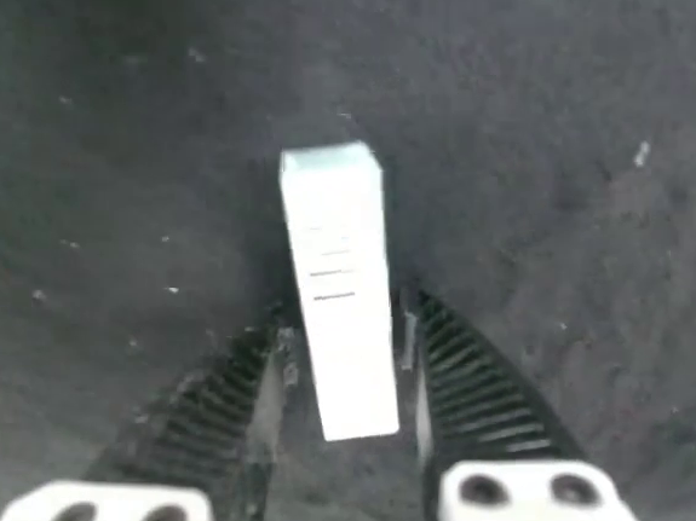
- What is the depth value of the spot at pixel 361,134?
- Approx. 106mm
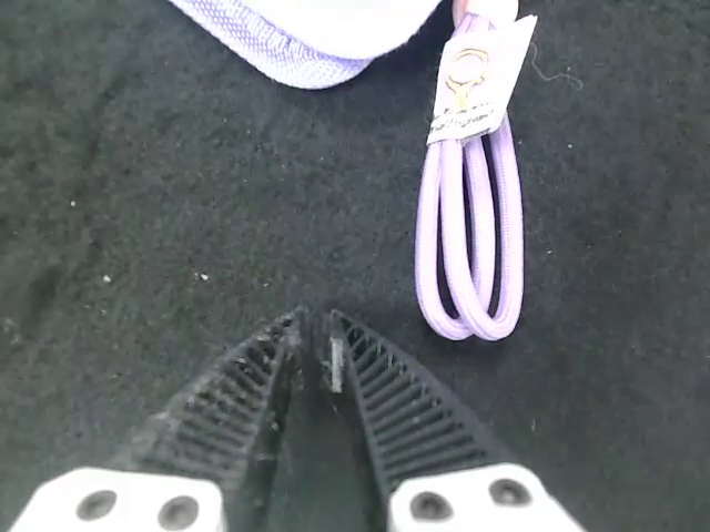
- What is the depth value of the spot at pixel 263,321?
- Approx. 149mm
